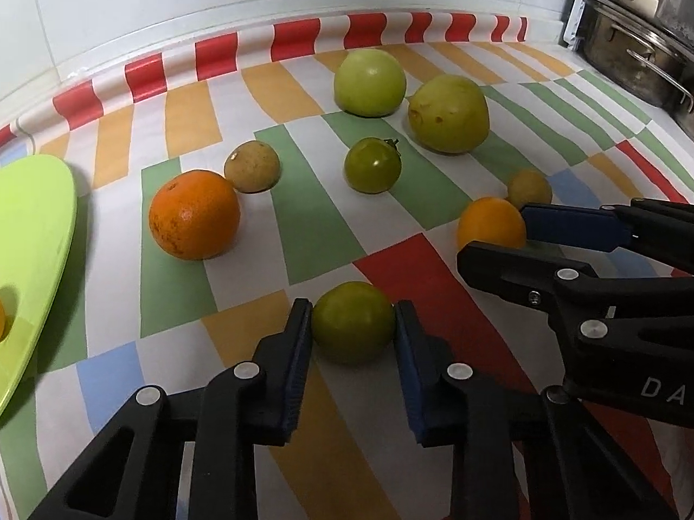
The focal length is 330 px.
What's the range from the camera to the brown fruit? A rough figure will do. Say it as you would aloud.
sixteen centimetres
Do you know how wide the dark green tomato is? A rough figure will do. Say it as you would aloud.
three centimetres
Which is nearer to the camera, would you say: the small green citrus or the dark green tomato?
the small green citrus
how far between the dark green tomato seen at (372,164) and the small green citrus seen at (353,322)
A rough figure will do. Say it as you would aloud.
eight centimetres
